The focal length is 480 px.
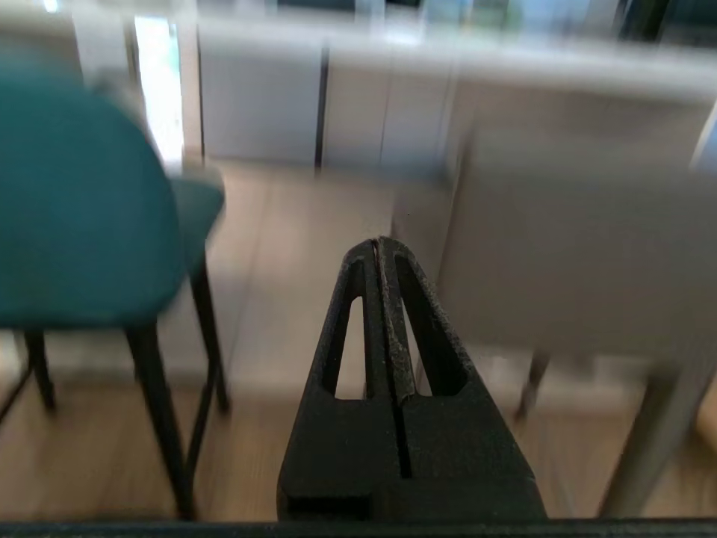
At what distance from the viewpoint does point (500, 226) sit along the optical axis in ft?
1.674

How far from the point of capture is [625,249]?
52.7 cm

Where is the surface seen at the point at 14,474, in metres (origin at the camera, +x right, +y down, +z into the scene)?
(-0.691, 0.413, 0.931)

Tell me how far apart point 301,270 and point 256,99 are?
1.207 m

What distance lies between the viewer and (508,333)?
58.0 cm

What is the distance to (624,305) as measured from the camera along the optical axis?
0.562 m

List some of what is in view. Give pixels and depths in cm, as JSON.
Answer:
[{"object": "grey stool", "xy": [605, 240], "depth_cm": 52.1}, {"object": "teal stool", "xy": [7, 187], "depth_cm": 41.2}]

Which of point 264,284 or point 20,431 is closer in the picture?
point 20,431

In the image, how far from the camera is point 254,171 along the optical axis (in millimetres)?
2560

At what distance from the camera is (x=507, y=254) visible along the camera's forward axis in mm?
528

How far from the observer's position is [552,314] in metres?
0.567

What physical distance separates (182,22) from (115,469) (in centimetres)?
87.2

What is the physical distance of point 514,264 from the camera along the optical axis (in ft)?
1.749

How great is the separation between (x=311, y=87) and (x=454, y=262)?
2.201 meters

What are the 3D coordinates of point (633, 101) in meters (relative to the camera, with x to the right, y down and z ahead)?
(0.660, -0.403, 1.180)

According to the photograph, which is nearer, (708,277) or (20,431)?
(708,277)

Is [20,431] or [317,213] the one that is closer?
[20,431]

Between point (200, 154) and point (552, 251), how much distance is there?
2.456 m
